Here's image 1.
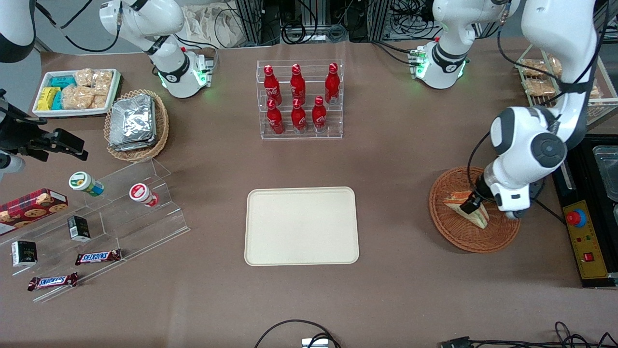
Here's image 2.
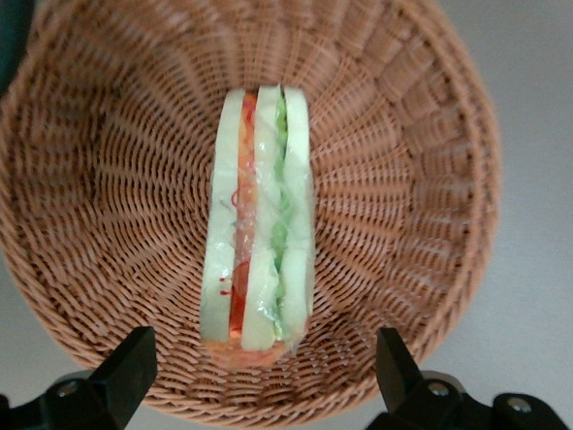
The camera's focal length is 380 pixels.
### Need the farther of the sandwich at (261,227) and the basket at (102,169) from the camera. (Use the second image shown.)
basket

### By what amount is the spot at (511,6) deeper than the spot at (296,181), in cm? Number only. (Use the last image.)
5.3

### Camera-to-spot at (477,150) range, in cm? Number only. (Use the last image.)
20.1

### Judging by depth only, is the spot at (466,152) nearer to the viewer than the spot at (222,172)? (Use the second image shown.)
No

